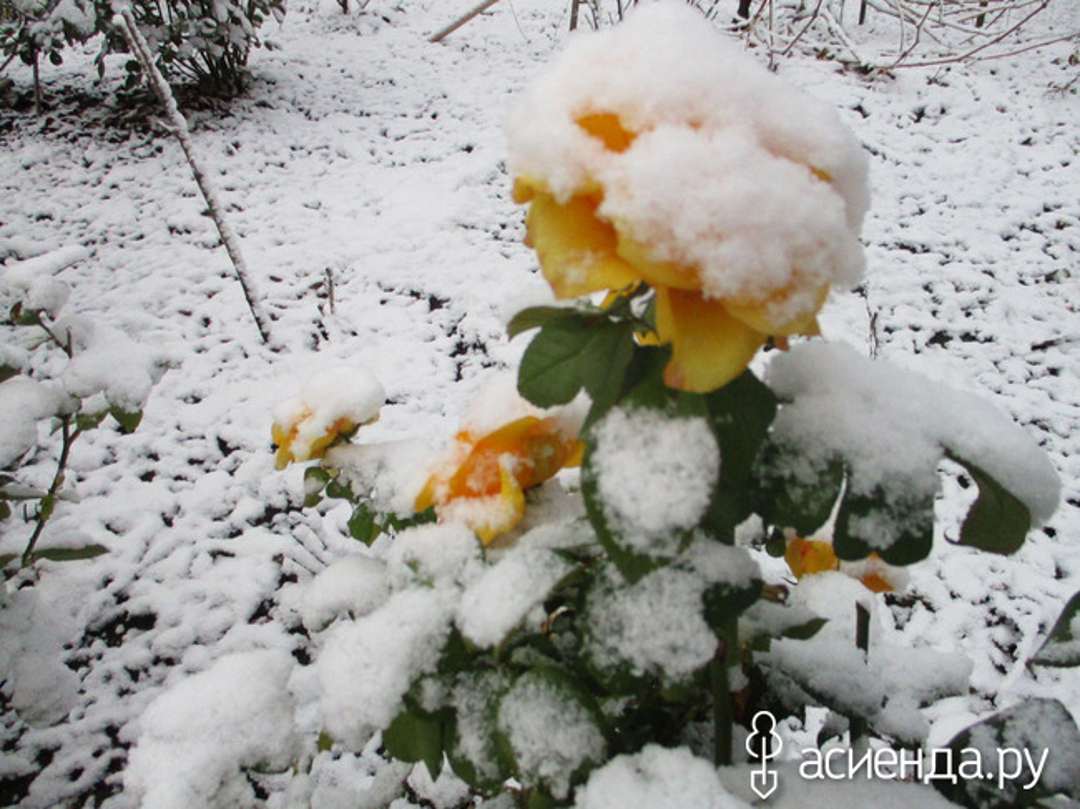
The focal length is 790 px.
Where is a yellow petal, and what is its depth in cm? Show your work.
Position in the image: (575, 246)
Opposite edges: (534, 190), (612, 288)
Span in pixels = √((612 − 534)² + (288 − 190)²) = 125 px
Actual span ≈ 3.5 cm
Distance from the camera = focal length × actual span / span in pixels = 790 × 3.5 / 125 = 22.1 cm
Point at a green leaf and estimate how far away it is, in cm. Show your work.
Position in the image: (738, 447)
Opposite edges: (726, 537), (748, 371)
Span in pixels = √((748 − 726)² + (537 − 371)²) = 167 px
Actual span ≈ 5.0 cm
Distance from the camera = focal length × actual span / span in pixels = 790 × 5.0 / 167 = 23.7 cm
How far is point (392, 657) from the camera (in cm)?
26.6
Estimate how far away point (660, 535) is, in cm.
22.2
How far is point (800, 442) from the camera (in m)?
0.25
